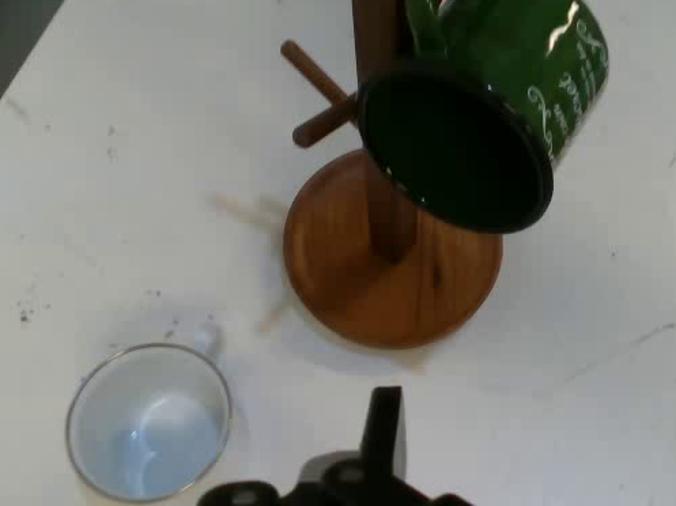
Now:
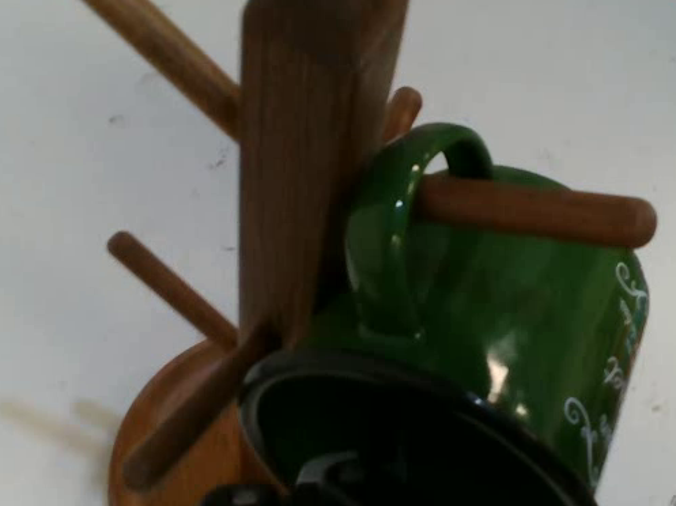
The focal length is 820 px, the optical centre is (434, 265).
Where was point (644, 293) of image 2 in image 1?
[600, 43]
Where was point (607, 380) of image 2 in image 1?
[561, 85]
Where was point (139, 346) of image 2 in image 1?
[301, 161]
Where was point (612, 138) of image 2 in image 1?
out of view
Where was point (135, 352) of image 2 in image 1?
[298, 166]
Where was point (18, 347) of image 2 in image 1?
[220, 160]
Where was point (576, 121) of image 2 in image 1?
out of view
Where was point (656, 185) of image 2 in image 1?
out of view
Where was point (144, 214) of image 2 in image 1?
hidden
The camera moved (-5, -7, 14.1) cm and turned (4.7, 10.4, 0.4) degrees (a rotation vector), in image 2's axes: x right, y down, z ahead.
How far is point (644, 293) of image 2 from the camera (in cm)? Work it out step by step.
Match in image 1: (600, 43)
Lens distortion: small
With the camera's turn undone = (600, 43) rotated by (-4.7, -10.4, -0.4) degrees = (446, 117)
Disparity in x = 446 − 644 = -198 px
Pixels from centre = 446 − 434 = 12 px
Depth = (focal length × move right − pixels from centre × move ahead) / disparity = (820 × (-5) − 12 × 14.1) / (-198) = (-4100 − 169.2) / (-198) = -4269.2 / (-198) = 21.6 cm
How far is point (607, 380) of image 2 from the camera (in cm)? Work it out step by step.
Match in image 1: (561, 85)
Lens distortion: small
With the camera's turn undone = (561, 85) rotated by (-4.7, -10.4, -0.4) degrees = (409, 156)
Disparity in y = 156 − 380 = -224 px
Pixels from centre = 156 − 265 = -109 px
Depth = (focal length × move down − pixels from centre × move ahead) / disparity = (820 × (-7) − (-109) × 14.1) / (-224) = (-5740 − (-1536.9)) / (-224) = -4203.1 / (-224) = 18.8 cm
